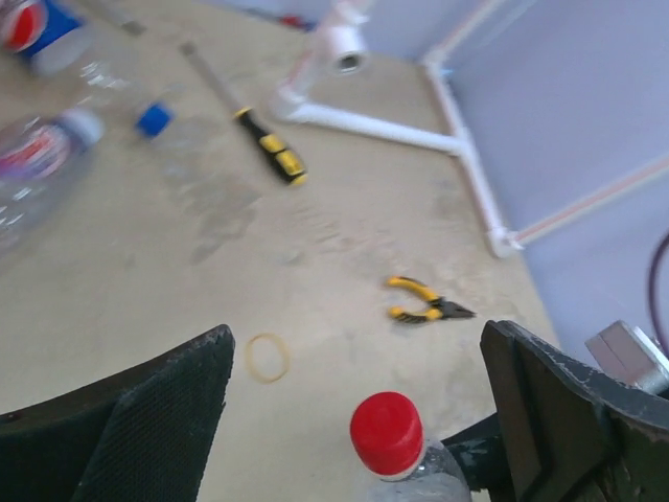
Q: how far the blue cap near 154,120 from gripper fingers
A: Approximately 37.0 centimeters
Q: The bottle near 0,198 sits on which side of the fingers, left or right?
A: Left
